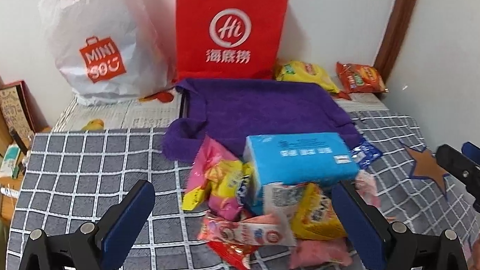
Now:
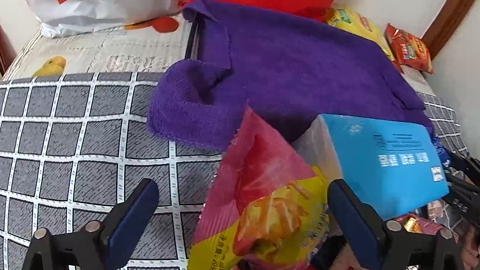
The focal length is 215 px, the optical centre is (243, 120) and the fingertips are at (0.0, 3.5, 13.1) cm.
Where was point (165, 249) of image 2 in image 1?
[173, 209]
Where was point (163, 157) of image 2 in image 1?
[171, 168]
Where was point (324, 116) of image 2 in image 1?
[249, 137]
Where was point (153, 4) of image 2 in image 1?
[155, 83]
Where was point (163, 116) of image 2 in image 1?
[170, 148]
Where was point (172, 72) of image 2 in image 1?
[173, 126]
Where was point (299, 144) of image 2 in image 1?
[244, 156]
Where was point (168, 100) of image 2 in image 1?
[172, 139]
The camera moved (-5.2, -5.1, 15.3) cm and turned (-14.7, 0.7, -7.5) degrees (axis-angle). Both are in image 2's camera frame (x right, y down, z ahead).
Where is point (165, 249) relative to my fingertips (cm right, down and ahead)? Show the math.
Match in image 1: (173, 209)
Lens distortion: too large to triangulate
Depth ~ 11.9 cm
Right of the camera ~ -5.2 cm
Down from the camera ~ 8.7 cm
From the fingertips = (right, down, depth) - fingertips = (-5.2, 8.7, 11.9) - (0.0, 3.5, 13.1) = (-5.2, 5.2, -1.2) cm
If I closed now, would that point be between the fingertips? no
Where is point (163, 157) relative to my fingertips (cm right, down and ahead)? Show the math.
Match in image 1: (171, 168)
Lens distortion: small
With the camera's turn undone = (171, 168) rotated by (14.7, -0.7, 7.5) degrees = (167, 103)
Shift in y = 103 - 157 = -54 px
Pixels from centre = 103 - 120 = -17 px
Depth = (focal length * move down - pixels from centre * move ahead) / shift = (215 * (-5.1) - (-17) * 15.3) / (-54) = (-1096.5 - (-260.1)) / (-54) = -836.4 / (-54) = 15.5 cm
Right of the camera ~ -6.1 cm
Down from the camera ~ 2.9 cm
From the fingertips = (right, down, depth) - fingertips = (-6.1, 2.9, 15.5) - (0.0, 3.5, 13.1) = (-6.1, -0.6, 2.4) cm
If I closed now, would that point be between the fingertips? no
